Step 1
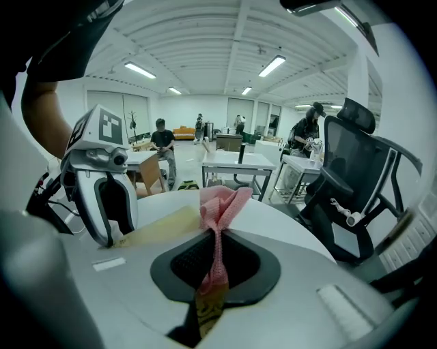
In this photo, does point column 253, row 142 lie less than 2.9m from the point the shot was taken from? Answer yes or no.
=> no
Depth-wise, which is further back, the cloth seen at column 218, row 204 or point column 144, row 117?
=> point column 144, row 117
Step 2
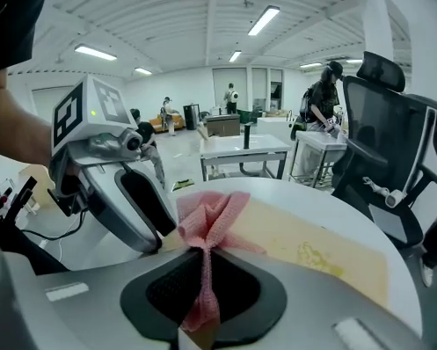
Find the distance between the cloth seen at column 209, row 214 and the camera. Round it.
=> 0.1m
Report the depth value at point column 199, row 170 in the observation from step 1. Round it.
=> 2.6m
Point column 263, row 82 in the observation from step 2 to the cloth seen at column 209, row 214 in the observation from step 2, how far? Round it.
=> 6.7m
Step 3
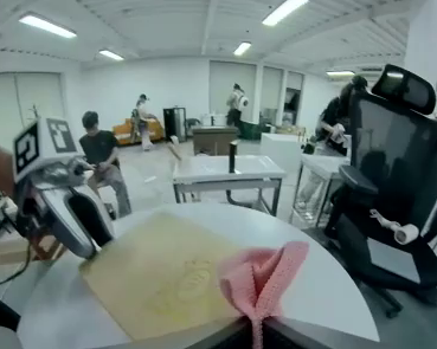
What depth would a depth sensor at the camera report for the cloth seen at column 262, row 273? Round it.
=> 0.1m
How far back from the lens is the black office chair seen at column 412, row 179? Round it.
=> 0.6m
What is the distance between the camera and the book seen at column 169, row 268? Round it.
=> 0.2m
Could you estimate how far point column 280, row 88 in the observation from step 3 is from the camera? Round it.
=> 5.9m
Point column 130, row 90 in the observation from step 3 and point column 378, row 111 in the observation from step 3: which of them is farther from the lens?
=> point column 130, row 90 in the observation from step 3
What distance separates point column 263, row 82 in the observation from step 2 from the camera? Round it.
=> 5.1m
